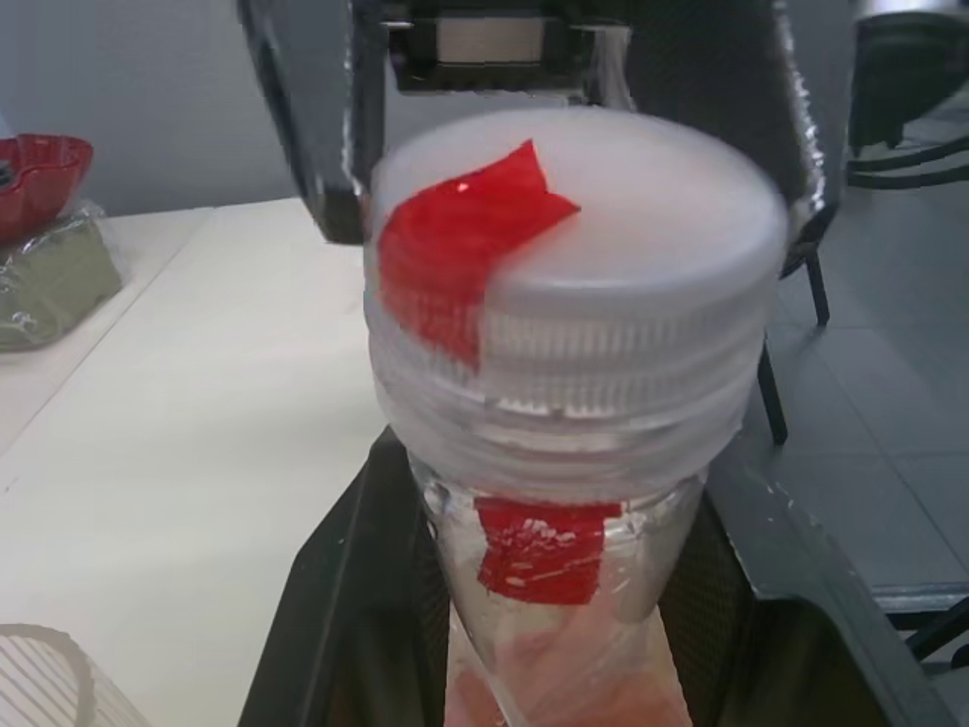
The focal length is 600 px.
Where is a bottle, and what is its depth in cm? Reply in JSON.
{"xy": [526, 321], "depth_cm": 5.0}
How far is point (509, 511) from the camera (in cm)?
6.0
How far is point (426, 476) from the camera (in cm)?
6.0
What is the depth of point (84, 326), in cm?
45.2
